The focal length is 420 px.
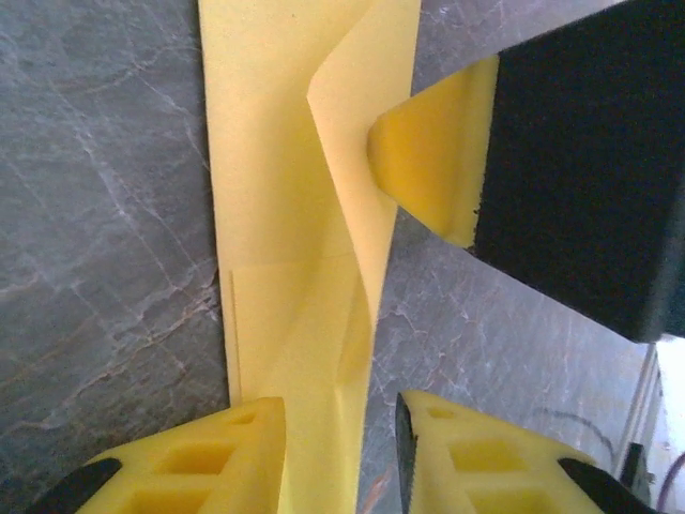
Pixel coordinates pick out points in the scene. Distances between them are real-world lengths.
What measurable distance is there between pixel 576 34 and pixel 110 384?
0.100 metres

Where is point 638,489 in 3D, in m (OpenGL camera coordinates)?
(0.296, -0.228, -0.411)

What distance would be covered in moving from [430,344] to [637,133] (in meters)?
0.109

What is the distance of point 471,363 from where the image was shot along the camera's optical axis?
0.182 m

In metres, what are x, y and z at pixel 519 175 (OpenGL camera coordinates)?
(0.032, 0.014, -0.073)

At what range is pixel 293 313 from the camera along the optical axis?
11.0cm

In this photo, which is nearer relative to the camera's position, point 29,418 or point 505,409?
point 29,418

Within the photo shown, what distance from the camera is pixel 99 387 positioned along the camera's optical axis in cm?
7.7

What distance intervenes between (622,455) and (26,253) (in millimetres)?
495

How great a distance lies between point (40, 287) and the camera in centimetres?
7.1

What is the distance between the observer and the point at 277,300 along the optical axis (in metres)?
0.106

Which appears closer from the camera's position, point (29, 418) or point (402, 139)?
point (29, 418)

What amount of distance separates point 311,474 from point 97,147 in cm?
9.4

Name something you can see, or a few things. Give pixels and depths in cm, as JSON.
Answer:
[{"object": "paper", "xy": [289, 214], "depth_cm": 10.9}]

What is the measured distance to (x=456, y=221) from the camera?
8.1cm

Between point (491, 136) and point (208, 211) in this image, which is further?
point (208, 211)

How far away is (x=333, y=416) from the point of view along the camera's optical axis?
11.7 centimetres

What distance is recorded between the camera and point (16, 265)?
6.9 cm
